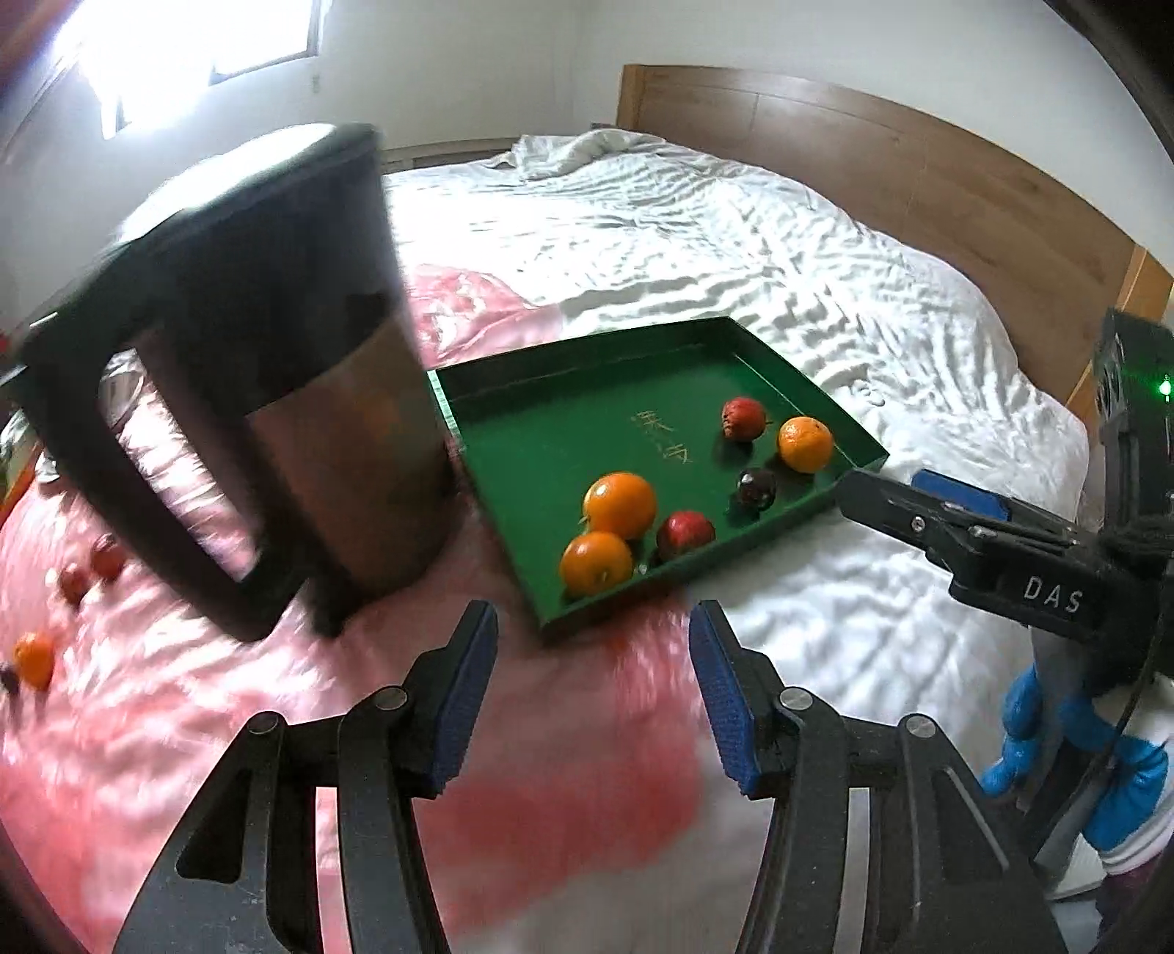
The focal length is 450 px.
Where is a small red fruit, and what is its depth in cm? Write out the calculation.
Location: (743, 419)
Edges: (744, 397), (744, 442)
Size in the image = 442 − 397 = 45 px
Real size ≈ 3.5 cm
Distance from the camera = focal length × real size ÷ size in the image = 450 × 3.5 ÷ 45 = 35.0 cm
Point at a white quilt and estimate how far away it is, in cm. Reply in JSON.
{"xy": [613, 227], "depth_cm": 67.1}
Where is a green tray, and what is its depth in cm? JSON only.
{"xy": [548, 419], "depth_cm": 34.1}
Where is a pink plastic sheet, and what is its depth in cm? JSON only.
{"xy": [580, 773], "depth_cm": 15.9}
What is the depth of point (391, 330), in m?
0.166
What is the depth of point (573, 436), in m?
0.329
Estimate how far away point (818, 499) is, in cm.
27.4
